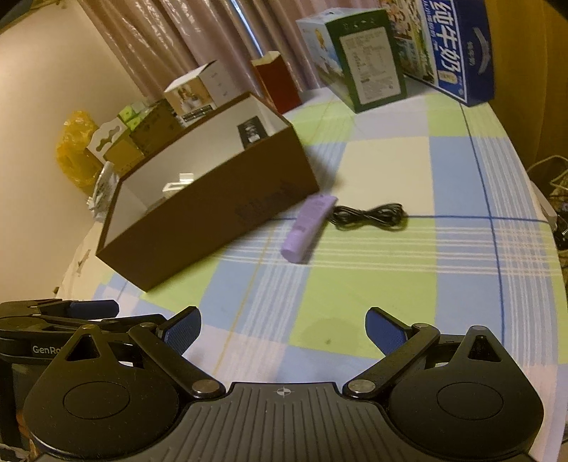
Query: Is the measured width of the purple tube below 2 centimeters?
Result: nope
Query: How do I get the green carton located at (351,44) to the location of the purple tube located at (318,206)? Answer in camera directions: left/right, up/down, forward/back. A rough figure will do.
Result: 7 centimeters to the left; 31 centimeters down; 1 centimeter back
